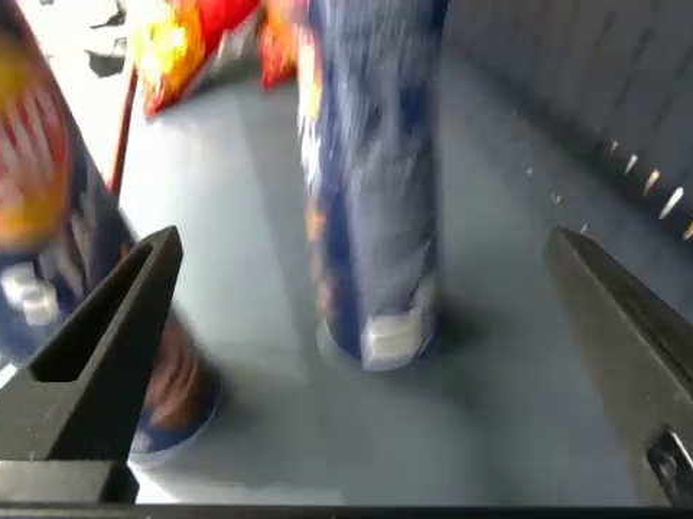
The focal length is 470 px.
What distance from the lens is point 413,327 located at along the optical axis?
22.9cm

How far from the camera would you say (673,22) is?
226 millimetres

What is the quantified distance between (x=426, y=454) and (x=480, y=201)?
19.1 centimetres

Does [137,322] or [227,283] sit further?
[227,283]

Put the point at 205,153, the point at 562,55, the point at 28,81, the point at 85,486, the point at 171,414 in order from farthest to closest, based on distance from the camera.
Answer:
the point at 205,153 > the point at 562,55 > the point at 171,414 > the point at 28,81 > the point at 85,486

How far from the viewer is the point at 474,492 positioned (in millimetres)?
209

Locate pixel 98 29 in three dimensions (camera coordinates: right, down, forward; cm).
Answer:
(-153.8, -143.0, 282.5)

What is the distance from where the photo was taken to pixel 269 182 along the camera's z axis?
38.4 centimetres

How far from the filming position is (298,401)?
0.244 meters

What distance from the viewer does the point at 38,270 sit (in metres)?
0.135

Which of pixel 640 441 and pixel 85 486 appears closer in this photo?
pixel 85 486

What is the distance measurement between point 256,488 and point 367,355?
82mm

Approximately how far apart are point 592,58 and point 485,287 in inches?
5.68

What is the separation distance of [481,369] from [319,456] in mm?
94

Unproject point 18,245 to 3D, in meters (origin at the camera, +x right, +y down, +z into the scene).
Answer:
(-0.093, -0.004, 0.128)

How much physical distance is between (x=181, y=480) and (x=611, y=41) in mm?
318

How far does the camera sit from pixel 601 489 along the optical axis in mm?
206

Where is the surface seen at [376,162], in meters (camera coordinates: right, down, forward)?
(0.009, -0.031, 0.153)

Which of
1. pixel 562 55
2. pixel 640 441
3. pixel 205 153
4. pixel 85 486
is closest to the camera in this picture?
pixel 85 486

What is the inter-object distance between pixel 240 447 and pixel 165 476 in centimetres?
3.8

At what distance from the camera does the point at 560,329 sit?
0.861 feet

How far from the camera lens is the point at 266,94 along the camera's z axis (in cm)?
50.2

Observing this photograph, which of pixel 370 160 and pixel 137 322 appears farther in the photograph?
pixel 370 160
